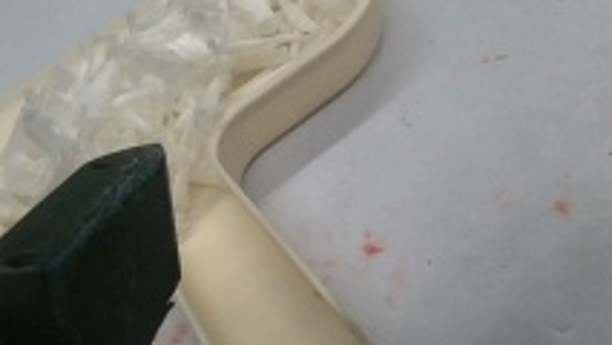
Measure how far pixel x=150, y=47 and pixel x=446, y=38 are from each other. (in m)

0.08 metres.

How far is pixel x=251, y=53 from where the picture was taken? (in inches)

7 inches.

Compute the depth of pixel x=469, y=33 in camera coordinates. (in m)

0.18 metres.

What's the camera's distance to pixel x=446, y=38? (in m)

0.19 metres.

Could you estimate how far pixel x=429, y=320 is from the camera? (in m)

0.13 metres.

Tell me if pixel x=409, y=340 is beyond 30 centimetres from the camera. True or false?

False.

